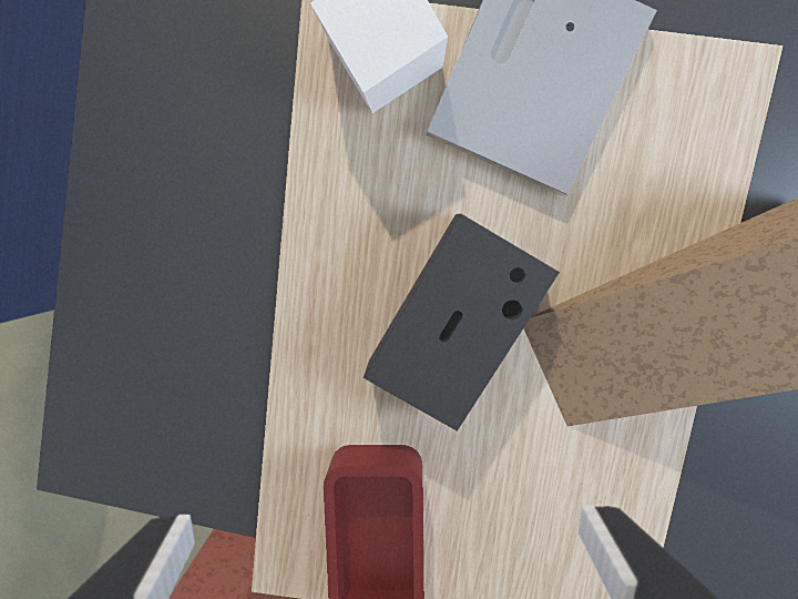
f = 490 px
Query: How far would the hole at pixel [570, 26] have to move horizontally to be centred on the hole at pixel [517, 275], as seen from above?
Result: approx. 128 mm
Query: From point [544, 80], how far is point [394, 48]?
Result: approx. 85 mm
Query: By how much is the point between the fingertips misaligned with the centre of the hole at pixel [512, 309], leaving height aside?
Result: approx. 57 mm
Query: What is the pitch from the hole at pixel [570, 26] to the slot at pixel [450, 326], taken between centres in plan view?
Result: approx. 164 mm
